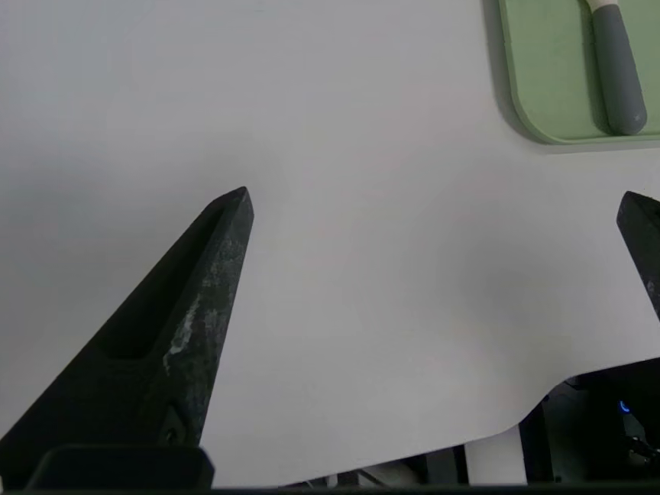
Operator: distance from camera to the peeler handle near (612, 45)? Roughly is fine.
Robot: 0.31 m
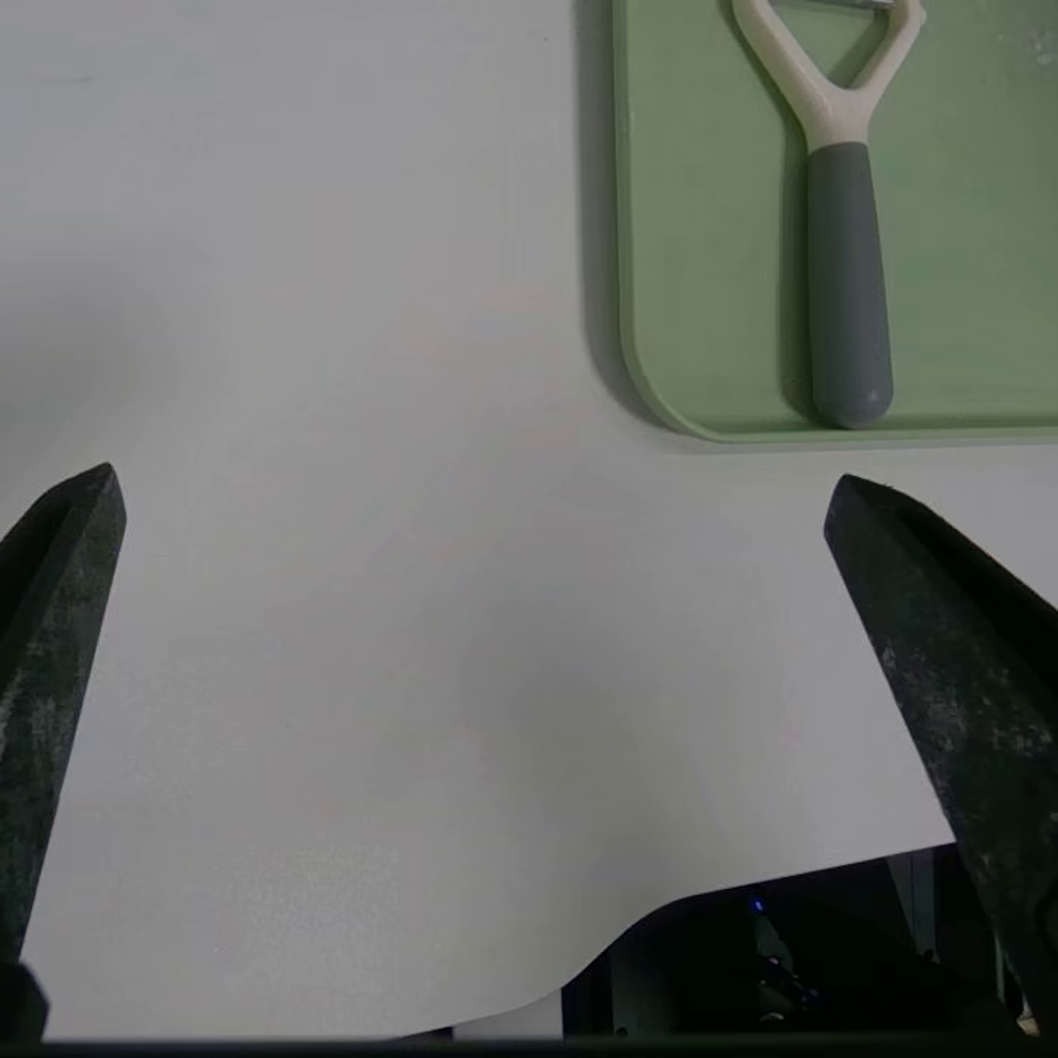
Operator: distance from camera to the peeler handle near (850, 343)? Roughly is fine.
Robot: 0.28 m
